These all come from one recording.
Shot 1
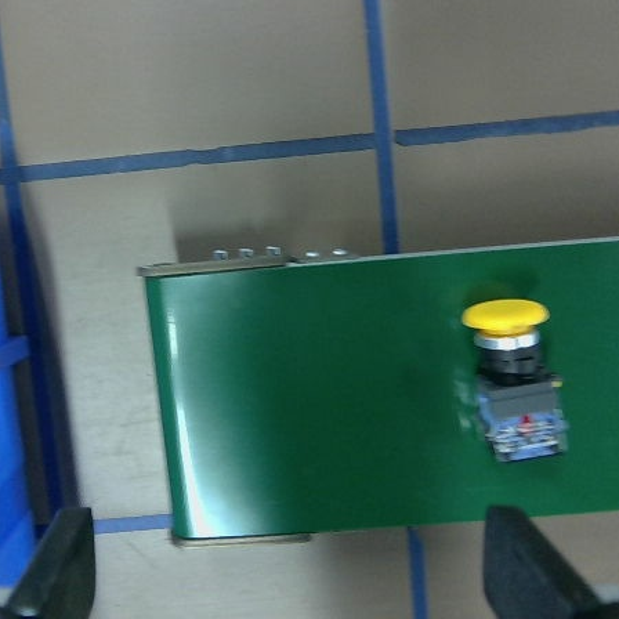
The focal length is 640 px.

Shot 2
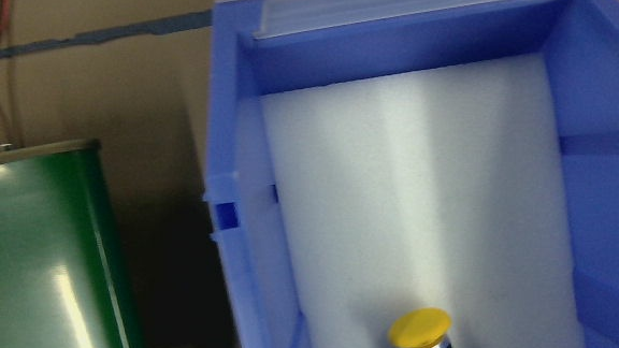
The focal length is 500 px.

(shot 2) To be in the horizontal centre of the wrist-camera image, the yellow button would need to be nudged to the left.
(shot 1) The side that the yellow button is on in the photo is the right.
